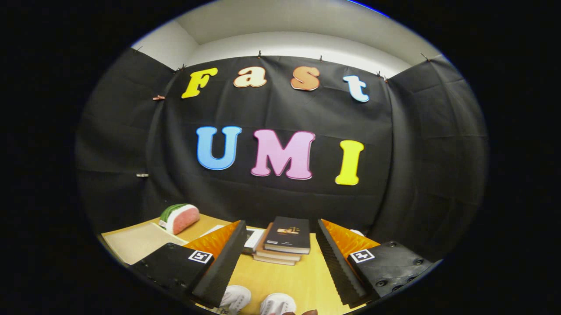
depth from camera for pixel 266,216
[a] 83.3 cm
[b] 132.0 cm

a

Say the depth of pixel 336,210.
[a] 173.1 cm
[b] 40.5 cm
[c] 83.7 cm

c

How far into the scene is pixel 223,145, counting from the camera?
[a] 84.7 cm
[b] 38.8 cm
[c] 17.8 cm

a

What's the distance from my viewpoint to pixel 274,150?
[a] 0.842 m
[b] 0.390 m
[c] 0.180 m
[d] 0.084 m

a

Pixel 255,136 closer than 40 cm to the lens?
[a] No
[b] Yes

a

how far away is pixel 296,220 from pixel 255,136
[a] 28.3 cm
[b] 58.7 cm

b

